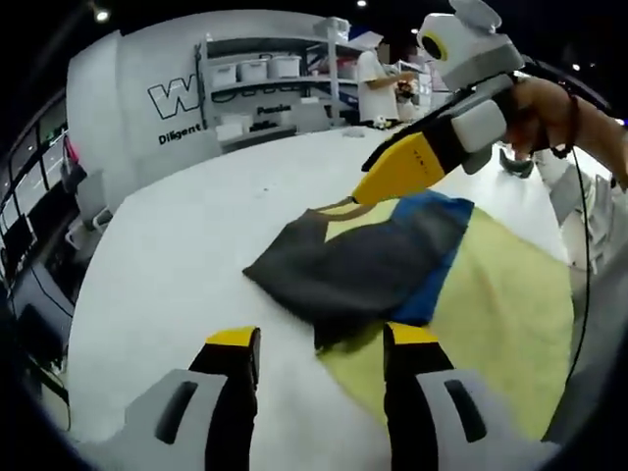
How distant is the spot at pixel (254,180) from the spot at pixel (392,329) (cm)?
48.1 centimeters
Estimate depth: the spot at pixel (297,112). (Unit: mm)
2012 millimeters
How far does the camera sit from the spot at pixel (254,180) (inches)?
19.3 inches
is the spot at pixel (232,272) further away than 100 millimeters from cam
yes
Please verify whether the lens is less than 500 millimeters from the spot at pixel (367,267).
yes
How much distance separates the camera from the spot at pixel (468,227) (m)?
0.268 meters
